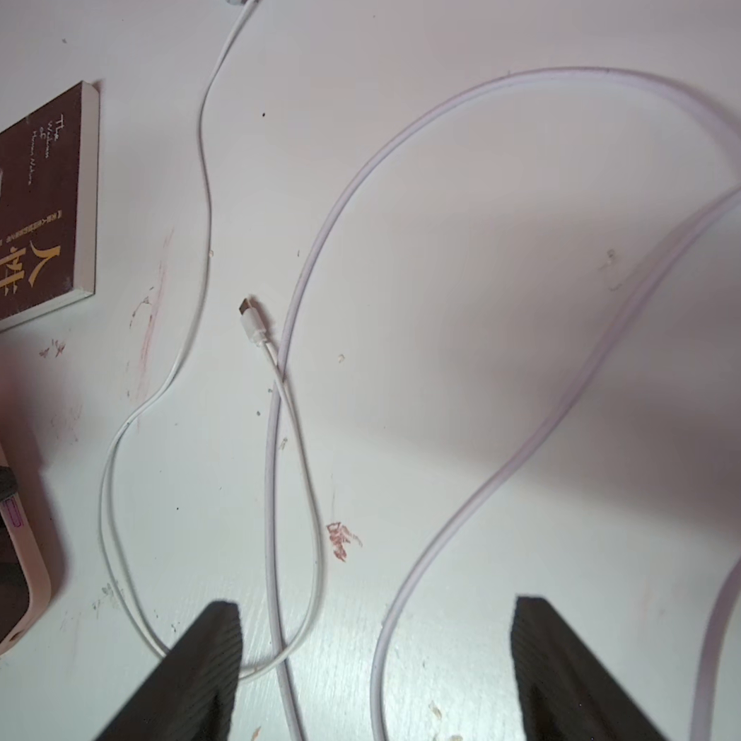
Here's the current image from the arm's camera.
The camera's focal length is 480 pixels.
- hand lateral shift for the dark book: Left 27 centimeters.
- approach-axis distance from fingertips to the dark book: 29 centimeters.
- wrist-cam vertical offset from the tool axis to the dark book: Up 2 centimeters.
